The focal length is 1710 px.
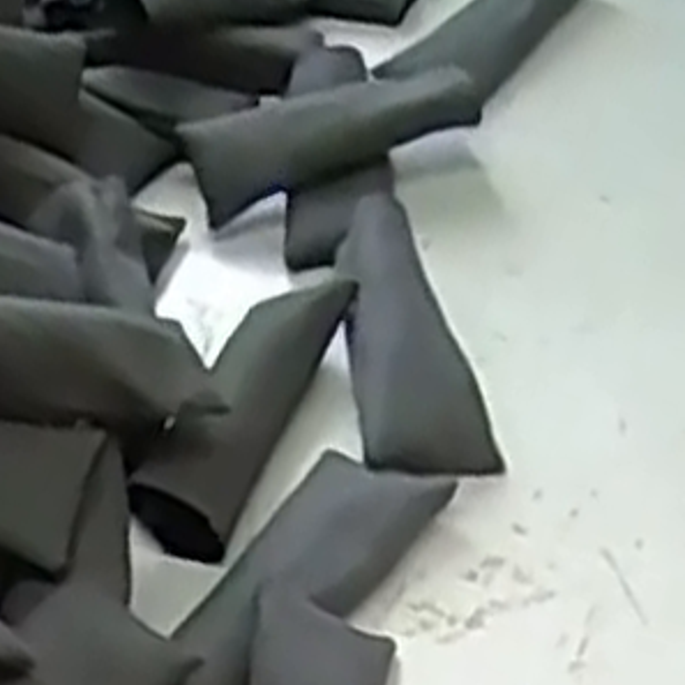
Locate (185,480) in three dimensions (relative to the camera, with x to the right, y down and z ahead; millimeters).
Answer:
(-45, 39, 487)

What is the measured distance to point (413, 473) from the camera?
503 mm

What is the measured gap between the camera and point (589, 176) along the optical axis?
2.027 ft

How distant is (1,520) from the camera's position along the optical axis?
0.451m

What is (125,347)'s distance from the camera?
0.471 metres

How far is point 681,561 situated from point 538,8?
0.286 m

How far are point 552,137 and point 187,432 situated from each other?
0.217 metres

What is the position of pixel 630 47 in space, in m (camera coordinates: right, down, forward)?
(0.115, -0.118, 0.685)

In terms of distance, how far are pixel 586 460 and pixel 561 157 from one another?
0.151 m

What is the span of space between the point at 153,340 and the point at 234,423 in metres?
0.036

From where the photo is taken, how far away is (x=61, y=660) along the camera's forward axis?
428mm

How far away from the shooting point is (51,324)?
0.456 m

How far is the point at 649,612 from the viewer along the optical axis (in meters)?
0.478

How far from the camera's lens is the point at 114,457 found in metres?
0.481

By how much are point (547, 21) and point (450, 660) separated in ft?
1.040

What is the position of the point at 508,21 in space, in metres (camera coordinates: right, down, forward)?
(0.066, -0.128, 0.681)

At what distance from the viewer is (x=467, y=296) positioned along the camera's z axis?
0.569m
